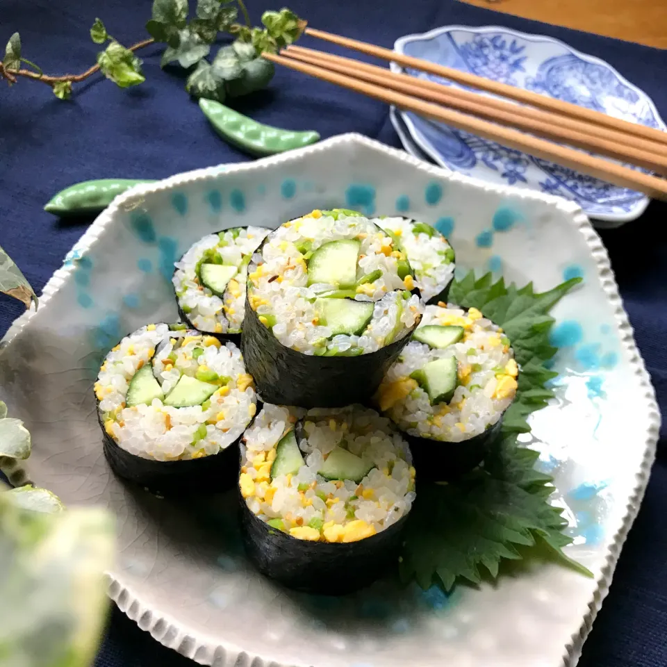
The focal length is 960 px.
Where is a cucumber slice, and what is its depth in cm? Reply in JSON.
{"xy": [344, 315], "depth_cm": 24.9}
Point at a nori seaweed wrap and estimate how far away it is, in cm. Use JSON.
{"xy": [326, 310], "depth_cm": 25.0}
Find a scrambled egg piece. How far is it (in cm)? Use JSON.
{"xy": [394, 392], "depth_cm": 28.2}
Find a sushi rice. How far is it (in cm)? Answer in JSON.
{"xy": [317, 492], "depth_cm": 25.9}
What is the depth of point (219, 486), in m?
0.282
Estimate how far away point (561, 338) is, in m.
0.308
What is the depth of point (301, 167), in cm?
32.4
